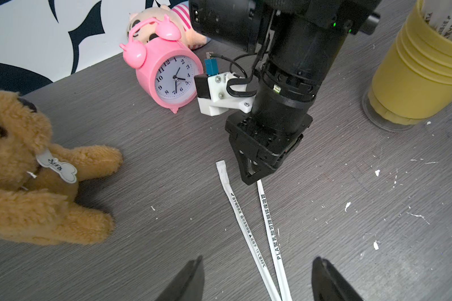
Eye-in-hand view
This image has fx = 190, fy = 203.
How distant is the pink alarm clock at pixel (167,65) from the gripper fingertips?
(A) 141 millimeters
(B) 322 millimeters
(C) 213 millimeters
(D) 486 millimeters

B

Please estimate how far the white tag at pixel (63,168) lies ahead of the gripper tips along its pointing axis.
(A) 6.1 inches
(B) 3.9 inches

A

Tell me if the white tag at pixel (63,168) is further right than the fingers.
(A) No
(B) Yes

A

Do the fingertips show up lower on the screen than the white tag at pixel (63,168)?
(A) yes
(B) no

A

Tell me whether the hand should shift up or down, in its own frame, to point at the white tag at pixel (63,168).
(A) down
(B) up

A

